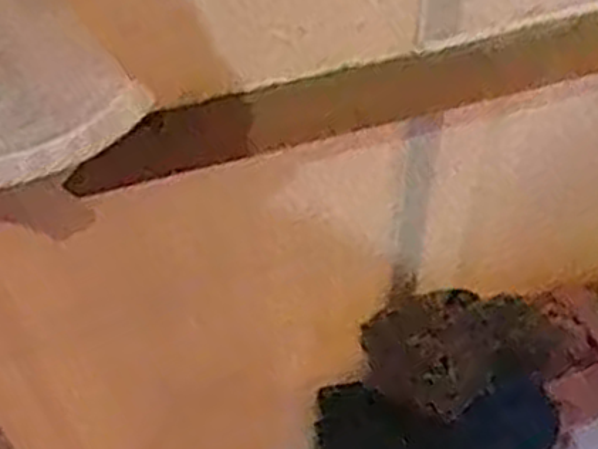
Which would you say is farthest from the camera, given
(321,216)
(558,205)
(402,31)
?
(558,205)

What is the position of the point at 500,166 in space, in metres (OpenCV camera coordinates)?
(0.124, -0.035, 0.629)

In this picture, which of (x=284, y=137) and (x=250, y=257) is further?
(x=250, y=257)

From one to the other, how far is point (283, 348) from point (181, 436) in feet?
0.442

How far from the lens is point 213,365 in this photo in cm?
75.3

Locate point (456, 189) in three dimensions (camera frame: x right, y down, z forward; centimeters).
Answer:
(9.9, -2.1, 63.8)

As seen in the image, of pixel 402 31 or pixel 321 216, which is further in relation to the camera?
pixel 321 216

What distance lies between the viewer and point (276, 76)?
1.660ft

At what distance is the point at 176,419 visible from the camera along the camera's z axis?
0.804 m

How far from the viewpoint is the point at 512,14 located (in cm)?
51.5

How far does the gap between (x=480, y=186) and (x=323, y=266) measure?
11.6cm

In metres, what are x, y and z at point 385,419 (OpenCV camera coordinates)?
(0.060, 0.135, 0.698)

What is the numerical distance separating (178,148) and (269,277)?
7.55 inches

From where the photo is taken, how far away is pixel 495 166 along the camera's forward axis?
0.626 meters

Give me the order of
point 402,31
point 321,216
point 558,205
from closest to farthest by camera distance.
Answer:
point 402,31
point 321,216
point 558,205

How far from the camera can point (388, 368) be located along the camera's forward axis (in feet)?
2.292

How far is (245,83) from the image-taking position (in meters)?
0.503

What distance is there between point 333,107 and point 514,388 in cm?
28.7

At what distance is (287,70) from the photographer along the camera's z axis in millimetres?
507

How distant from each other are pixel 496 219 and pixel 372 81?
0.216 m

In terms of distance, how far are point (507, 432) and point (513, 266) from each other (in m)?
0.135

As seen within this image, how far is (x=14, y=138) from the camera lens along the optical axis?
1.216 feet
